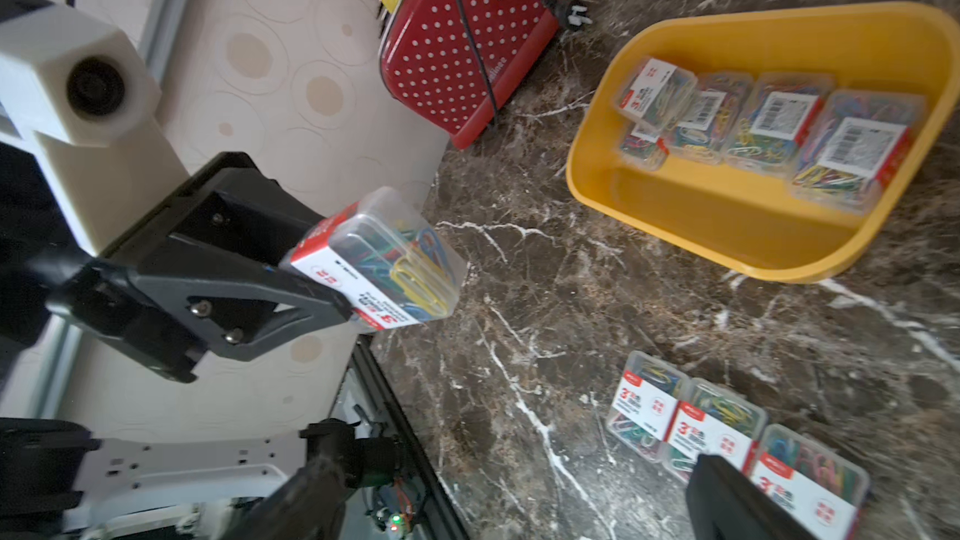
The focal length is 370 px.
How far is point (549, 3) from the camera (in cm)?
48.6
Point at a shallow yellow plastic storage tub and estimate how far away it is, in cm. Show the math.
Location: (725, 213)
Opposite edges: (625, 46), (913, 175)
Size in pixels = √((913 - 625)² + (175 - 46)²) = 316 px
True size ≈ 24.2 cm
Depth = focal length × true size / size in pixels = 370 × 24.2 / 316 = 28.3 cm
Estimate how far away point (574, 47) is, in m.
0.511
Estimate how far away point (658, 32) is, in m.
0.332
